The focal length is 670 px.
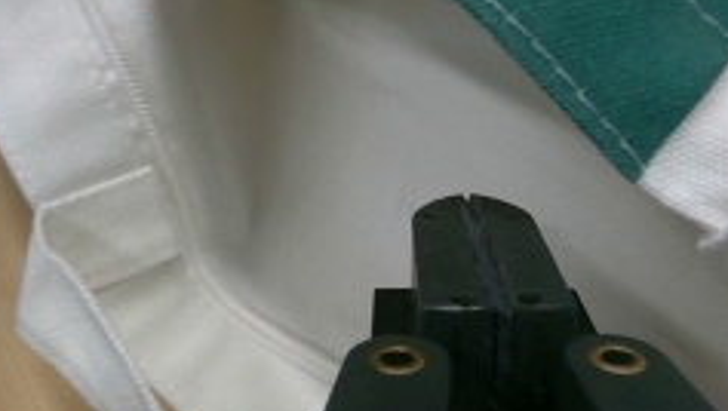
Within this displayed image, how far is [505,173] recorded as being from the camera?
0.575ft

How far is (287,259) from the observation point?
0.196 meters

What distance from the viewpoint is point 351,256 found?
19.0 centimetres

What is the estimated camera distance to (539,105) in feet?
0.560

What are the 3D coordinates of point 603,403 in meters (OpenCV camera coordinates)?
(0.022, 0.018, 0.060)

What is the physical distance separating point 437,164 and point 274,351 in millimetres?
68

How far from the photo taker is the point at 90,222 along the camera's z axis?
17.0cm

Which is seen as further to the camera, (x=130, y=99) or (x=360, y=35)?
(x=360, y=35)

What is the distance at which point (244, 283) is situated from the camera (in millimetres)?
194

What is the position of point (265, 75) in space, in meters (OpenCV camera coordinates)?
(-0.030, -0.041, 0.213)

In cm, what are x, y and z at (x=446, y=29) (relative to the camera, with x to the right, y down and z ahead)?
(2.4, -5.0, 18.9)

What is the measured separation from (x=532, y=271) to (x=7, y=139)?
136 millimetres

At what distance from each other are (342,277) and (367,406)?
0.413 feet

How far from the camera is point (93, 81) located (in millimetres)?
170

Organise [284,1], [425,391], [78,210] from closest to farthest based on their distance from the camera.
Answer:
[425,391], [78,210], [284,1]

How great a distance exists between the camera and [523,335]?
76 millimetres

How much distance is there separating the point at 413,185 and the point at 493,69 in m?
0.039

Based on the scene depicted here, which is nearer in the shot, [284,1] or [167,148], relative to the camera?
[167,148]

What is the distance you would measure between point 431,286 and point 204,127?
0.409 ft

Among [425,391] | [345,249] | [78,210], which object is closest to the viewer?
[425,391]

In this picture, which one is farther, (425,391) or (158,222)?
(158,222)

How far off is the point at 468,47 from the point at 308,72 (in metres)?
0.052

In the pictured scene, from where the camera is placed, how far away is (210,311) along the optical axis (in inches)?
7.46
